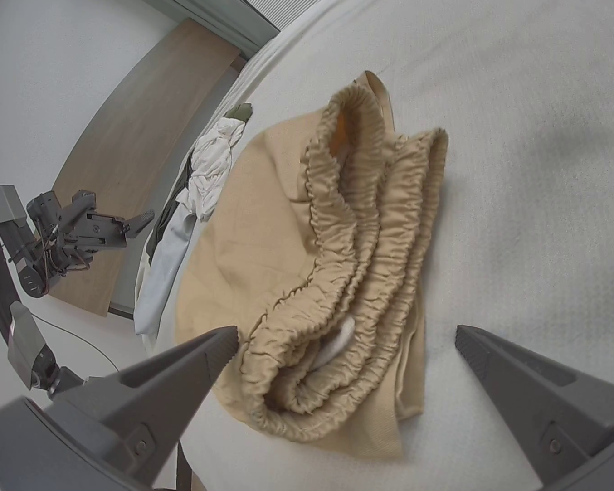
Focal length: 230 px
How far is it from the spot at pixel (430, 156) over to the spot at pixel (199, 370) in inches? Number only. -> 4.9
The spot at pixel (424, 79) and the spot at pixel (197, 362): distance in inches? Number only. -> 8.1
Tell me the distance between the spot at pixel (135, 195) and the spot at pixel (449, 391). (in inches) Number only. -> 44.8
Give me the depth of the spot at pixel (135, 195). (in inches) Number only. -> 34.3
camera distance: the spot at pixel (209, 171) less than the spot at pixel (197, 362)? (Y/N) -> N
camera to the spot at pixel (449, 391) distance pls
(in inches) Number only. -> 2.9
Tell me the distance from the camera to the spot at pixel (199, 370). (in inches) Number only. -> 3.0
